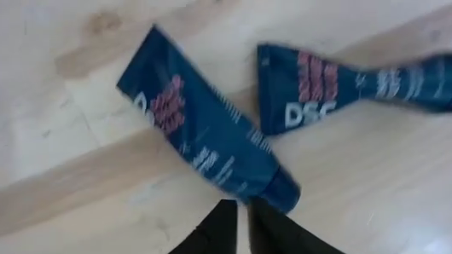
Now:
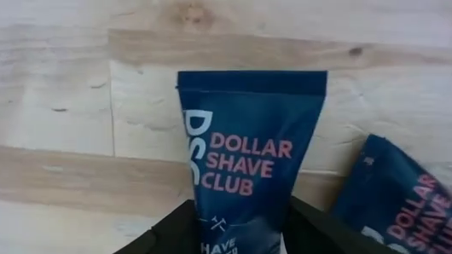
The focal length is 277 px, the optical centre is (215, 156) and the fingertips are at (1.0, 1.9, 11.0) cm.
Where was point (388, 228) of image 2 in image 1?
[300, 97]
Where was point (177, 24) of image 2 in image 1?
[97, 33]
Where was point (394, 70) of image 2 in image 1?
out of view
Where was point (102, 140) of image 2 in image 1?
[86, 139]
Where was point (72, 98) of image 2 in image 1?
[51, 120]
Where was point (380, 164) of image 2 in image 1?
[272, 58]
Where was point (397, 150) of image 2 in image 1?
[276, 46]
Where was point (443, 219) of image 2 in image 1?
[321, 72]
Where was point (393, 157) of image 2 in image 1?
[276, 52]
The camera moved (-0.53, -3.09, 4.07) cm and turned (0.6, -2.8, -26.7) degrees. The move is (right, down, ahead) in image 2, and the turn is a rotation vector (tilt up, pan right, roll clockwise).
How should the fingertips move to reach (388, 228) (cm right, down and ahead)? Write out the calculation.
Match in image 1: (300, 97)
Lens distortion: small
Corrected for the turn = (300, 97) rotated by (-0.6, 2.8, 26.7) degrees = (332, 147)
Disparity in y = 147 − 228 = -81 px
Pixels from centre = 147 − 156 = -9 px
Depth = (focal length × move down − pixels from centre × move ahead) ÷ disparity = (277 × (-3.09) − (-9) × 4.07) ÷ (-81) = (-855.93 − (-36.63)) ÷ (-81) = -819.3 ÷ (-81) = 10.1 cm
Right of the camera = (x − centre x) × depth ÷ focal length = (388 − 215) × 10.1 ÷ 277 = 6.3 cm
Down from the camera = (y − centre y) × depth ÷ focal length = (228 − 156) × 10.1 ÷ 277 = 2.6 cm
Offset = (right, down, depth) − fingertips = (6.3, 2.6, 10.1) − (1.0, 1.9, 11.0) = (5.3, 0.7, -0.9) cm
Between the fingers? no
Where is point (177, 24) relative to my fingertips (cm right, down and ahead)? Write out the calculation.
Match in image 1: (97, 33)
Lens distortion: small
Corrected for the turn = (97, 33) rotated by (-0.6, 2.8, 26.7) degrees = (178, 2)
Disparity in y = 2 − 24 = -22 px
Pixels from centre = 2 − 156 = -154 px
Depth = (focal length × move down − pixels from centre × move ahead) ÷ disparity = (277 × (-3.09) − (-154) × 4.07) ÷ (-22) = (-855.93 − (-626.78)) ÷ (-22) = -229.15 ÷ (-22) = 10.4 cm
Right of the camera = (x − centre x) × depth ÷ focal length = (177 − 215) × 10.4 ÷ 277 = -1.4 cm
Down from the camera = (y − centre y) × depth ÷ focal length = (24 − 156) × 10.4 ÷ 277 = -5.0 cm
Offset = (right, down, depth) − fingertips = (-1.4, -5.0, 10.4) − (1.0, 1.9, 11.0) = (-2.4, -6.9, -0.6) cm
Between the fingers? no
